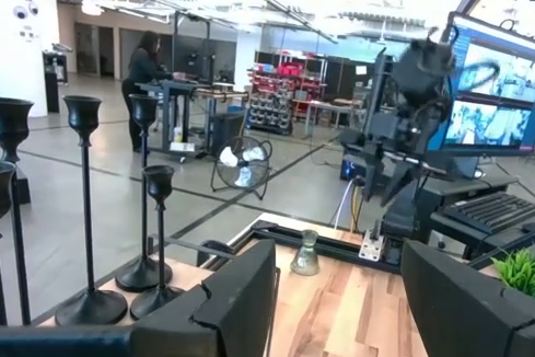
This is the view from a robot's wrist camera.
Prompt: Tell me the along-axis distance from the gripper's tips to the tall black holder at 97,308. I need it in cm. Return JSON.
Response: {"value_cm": 20.1}

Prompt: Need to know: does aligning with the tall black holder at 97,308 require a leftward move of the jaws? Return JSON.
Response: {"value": true}

